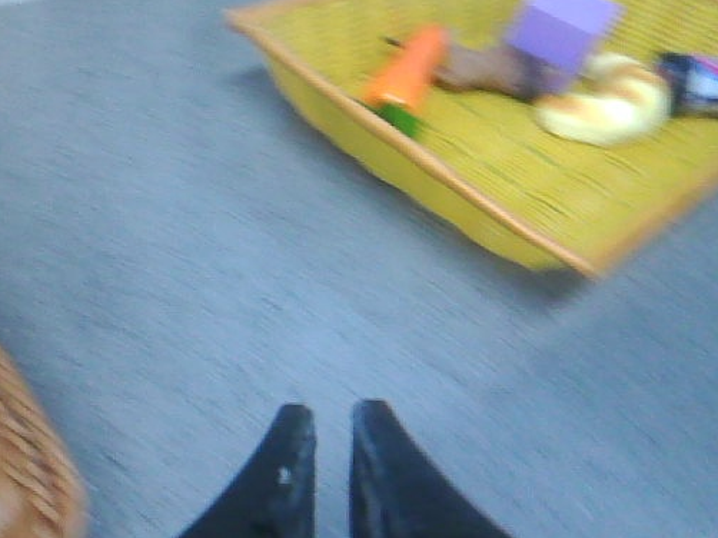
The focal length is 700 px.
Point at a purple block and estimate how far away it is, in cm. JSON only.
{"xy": [561, 22], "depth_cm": 53.7}
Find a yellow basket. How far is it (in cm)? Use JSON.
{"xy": [548, 201], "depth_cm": 47.1}
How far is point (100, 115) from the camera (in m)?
0.45
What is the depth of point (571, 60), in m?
0.54
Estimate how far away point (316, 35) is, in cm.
47.7
